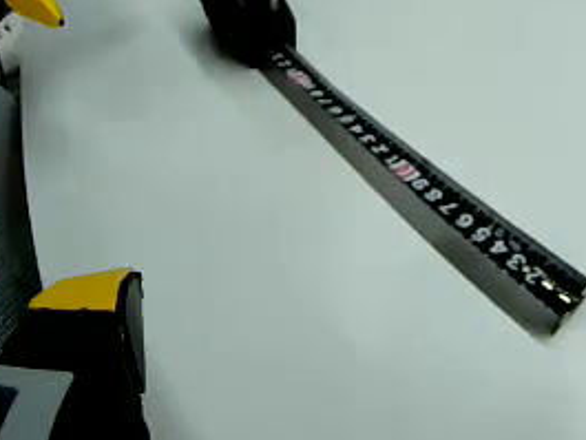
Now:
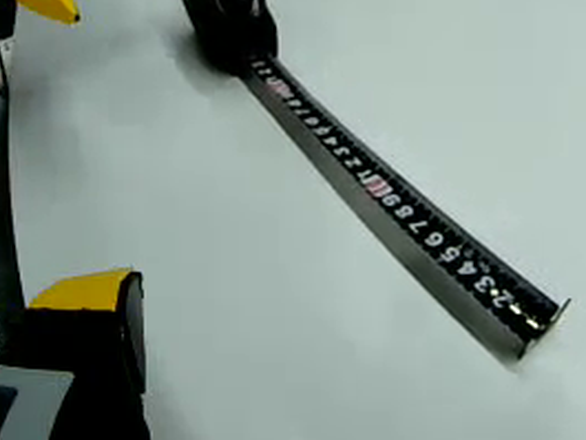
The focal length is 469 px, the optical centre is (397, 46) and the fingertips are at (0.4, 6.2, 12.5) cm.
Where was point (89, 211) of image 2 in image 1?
[95, 205]
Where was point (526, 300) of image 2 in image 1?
[558, 276]
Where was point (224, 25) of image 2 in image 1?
[240, 19]
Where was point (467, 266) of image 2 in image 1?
[499, 245]
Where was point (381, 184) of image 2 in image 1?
[409, 169]
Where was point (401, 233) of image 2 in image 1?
[431, 215]
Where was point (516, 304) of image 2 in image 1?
[548, 279]
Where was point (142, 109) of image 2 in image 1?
[155, 103]
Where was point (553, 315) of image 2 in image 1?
[585, 289]
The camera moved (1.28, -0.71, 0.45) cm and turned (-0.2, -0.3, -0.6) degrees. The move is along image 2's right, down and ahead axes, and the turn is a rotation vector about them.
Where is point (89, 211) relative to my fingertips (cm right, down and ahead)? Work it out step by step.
Same point in image 1: (95, 205)
Lens distortion: too large to triangulate
Depth by eye ≈ 20.6 cm
Right of the camera ≈ -16.9 cm
Down from the camera ≈ 9.1 cm
Offset = (right, down, depth) - fingertips = (-16.9, 9.1, 20.6) - (0.4, 6.2, 12.5) = (-17.3, 2.9, 8.1) cm
Between the fingers? no
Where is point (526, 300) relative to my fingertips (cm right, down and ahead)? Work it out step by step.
Same point in image 1: (558, 276)
Lens distortion: too large to triangulate
Depth by eye ≈ 15.9 cm
Right of the camera ≈ 5.0 cm
Down from the camera ≈ 9.9 cm
Offset = (right, down, depth) - fingertips = (5.0, 9.9, 15.9) - (0.4, 6.2, 12.5) = (4.6, 3.7, 3.4) cm
Between the fingers? no
